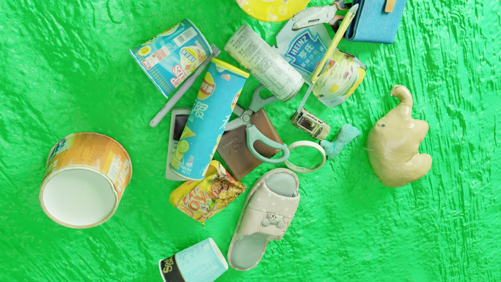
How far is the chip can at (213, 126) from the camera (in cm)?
63.4
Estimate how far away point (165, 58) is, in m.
0.540
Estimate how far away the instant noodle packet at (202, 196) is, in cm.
72.7
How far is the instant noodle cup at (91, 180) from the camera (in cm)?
62.8
